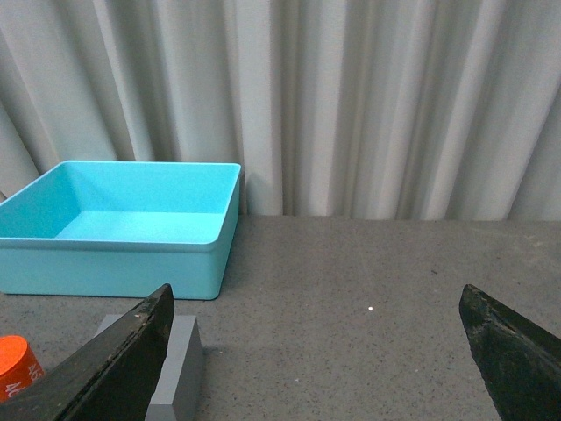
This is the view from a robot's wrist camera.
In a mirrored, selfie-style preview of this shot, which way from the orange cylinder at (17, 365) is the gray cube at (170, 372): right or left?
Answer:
left
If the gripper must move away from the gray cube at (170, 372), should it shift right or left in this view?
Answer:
right
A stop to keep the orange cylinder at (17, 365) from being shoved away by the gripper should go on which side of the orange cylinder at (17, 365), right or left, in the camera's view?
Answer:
left
